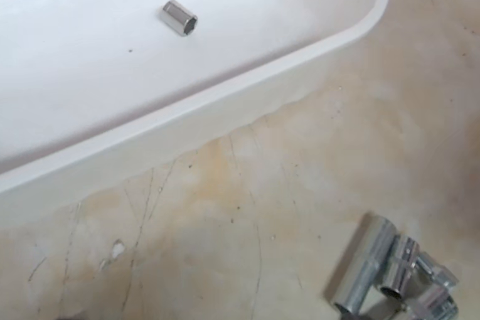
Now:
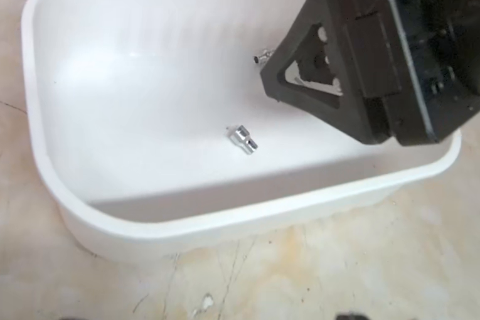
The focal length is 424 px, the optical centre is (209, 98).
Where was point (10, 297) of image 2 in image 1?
out of view
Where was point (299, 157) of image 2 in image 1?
[216, 64]
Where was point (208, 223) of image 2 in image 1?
[44, 169]
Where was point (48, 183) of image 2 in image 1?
out of view
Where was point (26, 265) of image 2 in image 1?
out of view
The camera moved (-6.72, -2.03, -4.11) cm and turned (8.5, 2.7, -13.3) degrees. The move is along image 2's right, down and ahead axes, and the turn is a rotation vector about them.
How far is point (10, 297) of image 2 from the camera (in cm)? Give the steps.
Same point in image 1: out of view, so can't triangulate
Estimated depth ≈ 19.9 cm
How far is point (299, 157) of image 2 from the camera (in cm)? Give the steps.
Same point in image 1: (216, 64)
Lens distortion: small
With the camera's turn undone = (216, 64) rotated by (-8.5, -2.7, 13.3) degrees = (197, 127)
Shift in x = 197 − 299 = -102 px
Pixels from centre = 197 − 209 = -12 px
Depth = (focal length × move right − pixels from centre × move ahead) / shift = (424 × (-6.72) − (-12) × (-4.11)) / (-102) = (-2849.28 − 49.32) / (-102) = -2898.6 / (-102) = 28.4 cm
